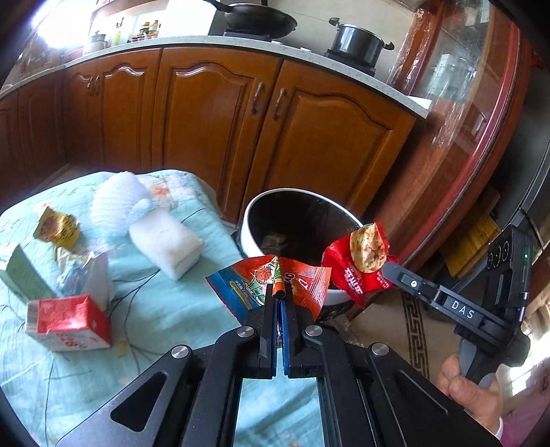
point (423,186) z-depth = 0.53 metres.
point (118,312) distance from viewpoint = 0.15 metres.
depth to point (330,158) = 0.66 metres.
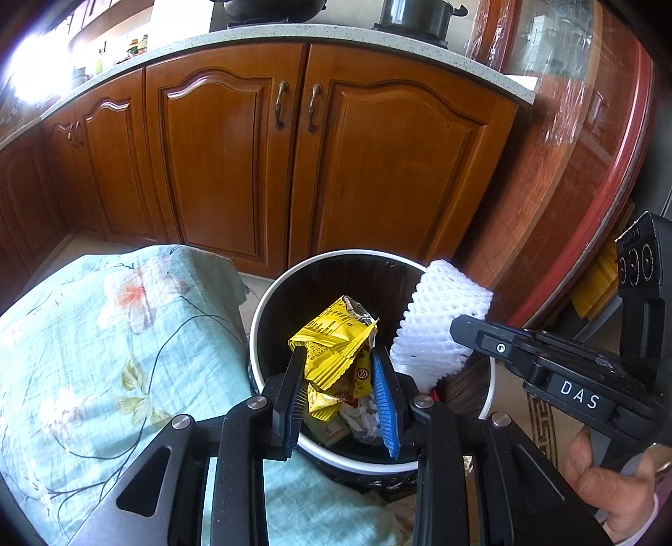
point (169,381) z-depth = 0.15 metres.
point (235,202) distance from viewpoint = 0.63 metres.
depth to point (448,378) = 0.25 metres.
